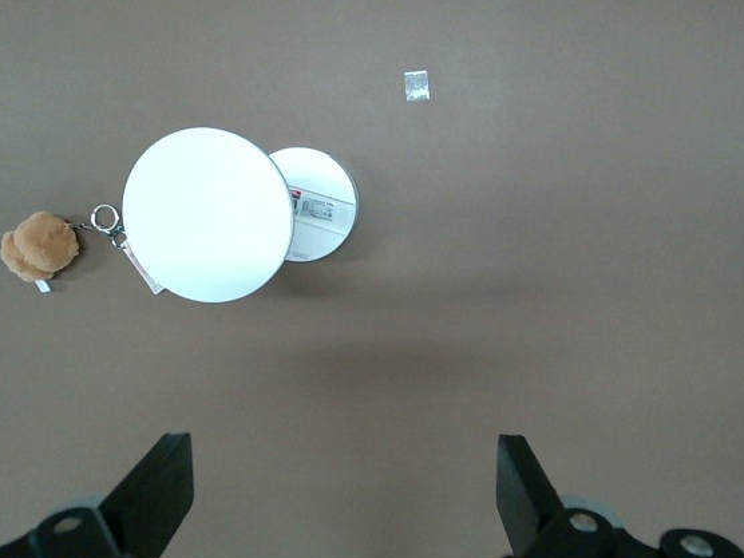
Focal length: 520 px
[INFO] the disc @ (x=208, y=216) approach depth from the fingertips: 18 cm
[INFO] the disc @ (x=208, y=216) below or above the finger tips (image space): above
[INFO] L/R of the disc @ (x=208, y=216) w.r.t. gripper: left
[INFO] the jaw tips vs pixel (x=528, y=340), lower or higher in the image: lower
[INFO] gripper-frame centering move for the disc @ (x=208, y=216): 10 cm left, 7 cm up
